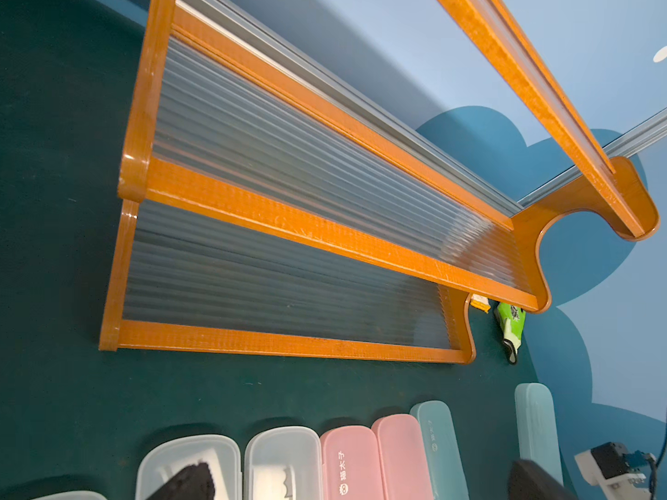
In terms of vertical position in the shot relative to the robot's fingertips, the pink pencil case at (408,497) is further down.
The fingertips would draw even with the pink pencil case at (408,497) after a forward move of 15.5 centimeters.
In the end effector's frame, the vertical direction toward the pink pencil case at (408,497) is down.
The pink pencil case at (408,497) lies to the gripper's right.
